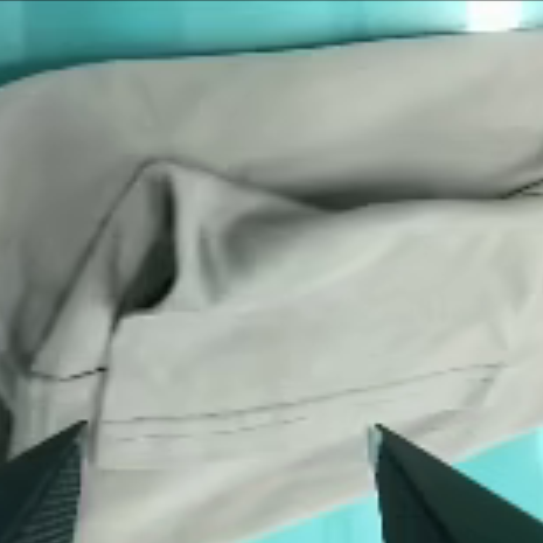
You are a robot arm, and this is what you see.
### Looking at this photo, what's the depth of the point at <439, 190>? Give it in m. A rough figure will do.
Approximately 0.35 m

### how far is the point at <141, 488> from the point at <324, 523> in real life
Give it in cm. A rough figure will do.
Approximately 10 cm

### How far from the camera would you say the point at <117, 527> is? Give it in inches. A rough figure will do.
Approximately 13 in

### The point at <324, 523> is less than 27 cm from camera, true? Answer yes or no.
No

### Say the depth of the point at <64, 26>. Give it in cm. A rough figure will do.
Approximately 28 cm

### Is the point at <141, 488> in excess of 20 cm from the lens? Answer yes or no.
Yes

